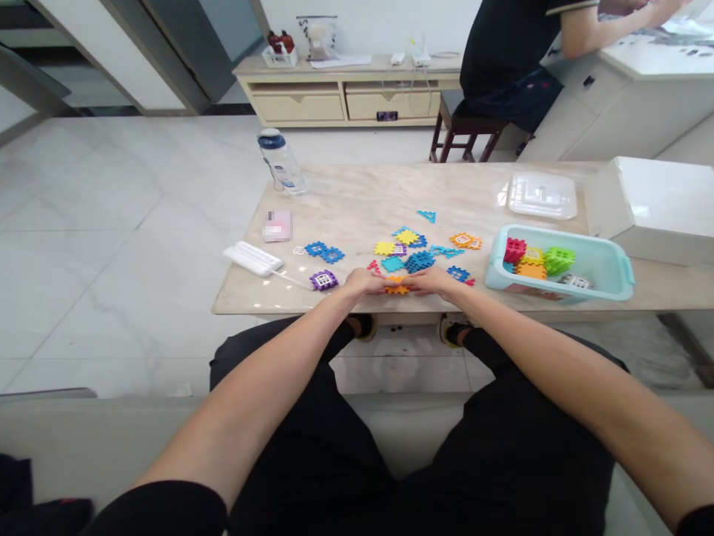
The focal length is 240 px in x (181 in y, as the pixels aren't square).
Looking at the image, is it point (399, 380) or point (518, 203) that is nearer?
point (518, 203)

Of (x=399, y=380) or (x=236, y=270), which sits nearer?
(x=236, y=270)

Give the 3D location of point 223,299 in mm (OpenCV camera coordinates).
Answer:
(-311, 96, 604)

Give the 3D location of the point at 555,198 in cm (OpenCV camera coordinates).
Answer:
(60.5, -28.1, 64.0)

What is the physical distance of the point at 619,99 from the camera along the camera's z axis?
0.623 m

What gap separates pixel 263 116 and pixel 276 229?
152.3 cm

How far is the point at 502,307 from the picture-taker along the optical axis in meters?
0.310

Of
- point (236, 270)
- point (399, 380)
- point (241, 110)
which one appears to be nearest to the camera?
point (236, 270)

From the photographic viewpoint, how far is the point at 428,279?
426 millimetres

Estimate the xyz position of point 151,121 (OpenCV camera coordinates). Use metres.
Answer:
(-1.602, -1.533, 2.030)

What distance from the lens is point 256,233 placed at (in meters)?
0.685

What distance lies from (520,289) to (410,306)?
0.813ft

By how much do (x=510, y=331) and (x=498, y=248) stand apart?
0.819 feet

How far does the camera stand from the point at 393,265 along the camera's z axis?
1.925 feet

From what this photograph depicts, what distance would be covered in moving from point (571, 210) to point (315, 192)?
779 millimetres

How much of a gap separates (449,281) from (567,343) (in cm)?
18.8

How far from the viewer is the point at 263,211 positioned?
0.748 metres

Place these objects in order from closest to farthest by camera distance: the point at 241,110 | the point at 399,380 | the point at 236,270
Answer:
the point at 236,270 < the point at 399,380 < the point at 241,110

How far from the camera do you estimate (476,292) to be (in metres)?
0.346

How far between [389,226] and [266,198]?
415 mm

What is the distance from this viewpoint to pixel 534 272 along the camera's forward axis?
0.472 meters

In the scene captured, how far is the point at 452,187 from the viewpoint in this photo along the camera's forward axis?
29.01 inches
